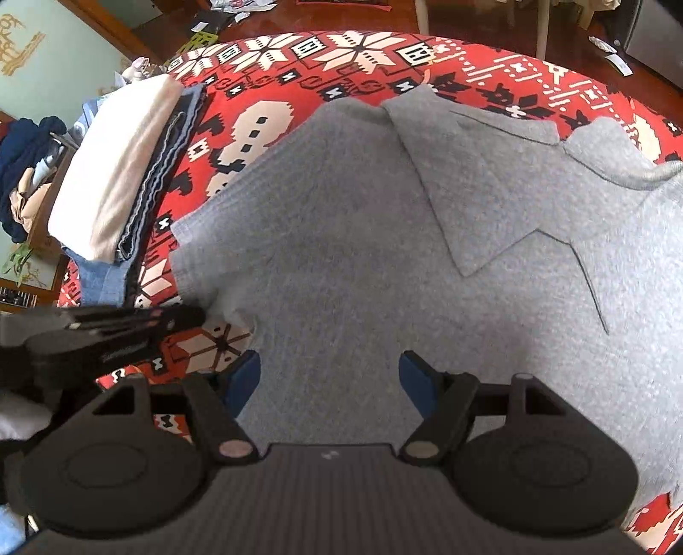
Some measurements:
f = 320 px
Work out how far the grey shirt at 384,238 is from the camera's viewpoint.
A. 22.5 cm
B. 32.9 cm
A.
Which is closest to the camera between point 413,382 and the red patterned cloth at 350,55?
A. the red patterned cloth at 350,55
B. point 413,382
B.
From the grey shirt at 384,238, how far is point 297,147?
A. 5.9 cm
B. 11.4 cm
B.
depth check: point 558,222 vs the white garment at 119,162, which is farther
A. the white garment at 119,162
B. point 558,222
A.
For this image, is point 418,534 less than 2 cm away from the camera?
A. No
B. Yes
A.
